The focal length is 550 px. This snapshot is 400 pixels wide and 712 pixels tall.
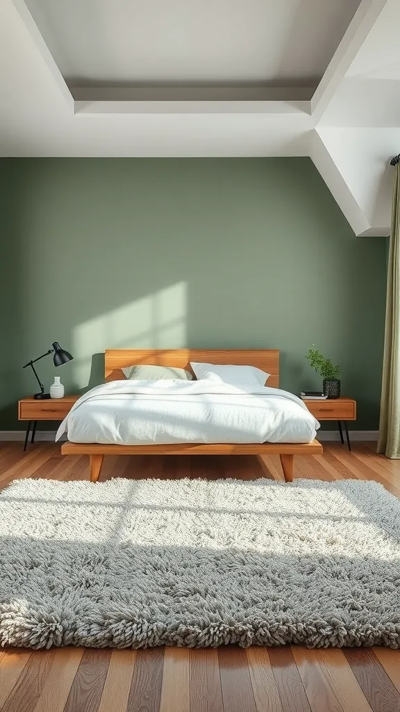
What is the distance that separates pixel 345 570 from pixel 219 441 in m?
1.49

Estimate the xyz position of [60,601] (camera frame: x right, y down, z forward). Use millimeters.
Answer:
(-458, 804, 1800)

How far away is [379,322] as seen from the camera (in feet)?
16.8

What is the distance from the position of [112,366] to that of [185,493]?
2.09m

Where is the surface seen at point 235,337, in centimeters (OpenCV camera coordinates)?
(33, -17, 514)

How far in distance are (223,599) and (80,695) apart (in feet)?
1.82

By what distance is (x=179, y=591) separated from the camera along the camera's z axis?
1.88 metres

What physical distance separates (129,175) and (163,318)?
1354 mm

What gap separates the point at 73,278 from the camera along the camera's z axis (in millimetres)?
5094

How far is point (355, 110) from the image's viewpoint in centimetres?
411

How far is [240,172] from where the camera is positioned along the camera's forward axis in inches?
201

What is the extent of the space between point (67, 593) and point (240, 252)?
3.79 meters

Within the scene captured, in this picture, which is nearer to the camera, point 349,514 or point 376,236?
point 349,514

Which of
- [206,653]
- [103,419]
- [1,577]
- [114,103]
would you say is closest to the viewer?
[206,653]

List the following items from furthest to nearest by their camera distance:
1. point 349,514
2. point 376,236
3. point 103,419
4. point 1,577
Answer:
point 376,236, point 103,419, point 349,514, point 1,577

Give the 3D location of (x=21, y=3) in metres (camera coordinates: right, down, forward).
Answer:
(-0.90, -1.76, 2.76)

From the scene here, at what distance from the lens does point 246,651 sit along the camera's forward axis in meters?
1.63

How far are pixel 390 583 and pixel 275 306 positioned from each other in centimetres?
342

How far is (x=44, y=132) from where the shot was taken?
4.43 metres

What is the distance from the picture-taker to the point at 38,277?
508cm

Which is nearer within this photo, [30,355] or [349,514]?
[349,514]

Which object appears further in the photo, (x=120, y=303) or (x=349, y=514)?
(x=120, y=303)

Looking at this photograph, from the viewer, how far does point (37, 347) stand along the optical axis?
509 cm
